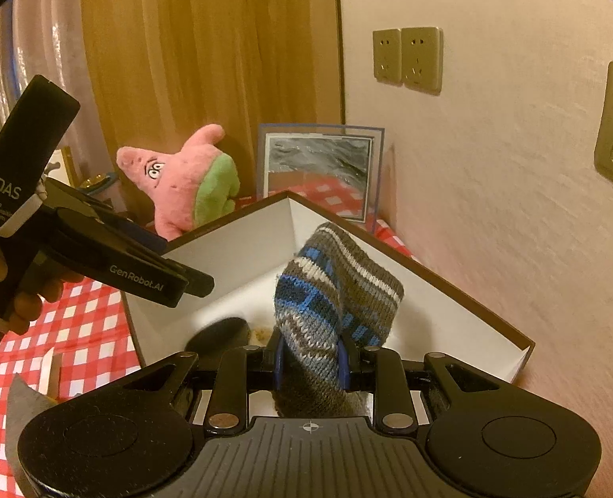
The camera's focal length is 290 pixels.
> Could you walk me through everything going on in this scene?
A black gripper is holding a striped, fuzzy piece of fabric over an open white box with brown edges, and there is a dark rounded item inside the box. Another black robot gripper reaches in from the left, with a hand visible behind it. Behind the box are a pink plush toy with green on its lower part, a clear frame with a greyish picture, a red and white checked cloth and a brownish-yellow curtain beside a plain wall.
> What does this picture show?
It shows a robot gripper holding a striped piece of fabric above an open white box, with a second gripper on the left and a pink plush toy behind.
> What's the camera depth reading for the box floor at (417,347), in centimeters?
29.7 cm
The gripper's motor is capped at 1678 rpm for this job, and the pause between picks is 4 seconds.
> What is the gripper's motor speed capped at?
The gripper's motor is capped at 1678 rpm.
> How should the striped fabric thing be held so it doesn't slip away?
Pinch a thick fold of the cloth near its middle and lift it slowly, since it is soft and can sag.
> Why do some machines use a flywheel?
A flywheel stores rotational energy and helps keep the machine's speed steady.
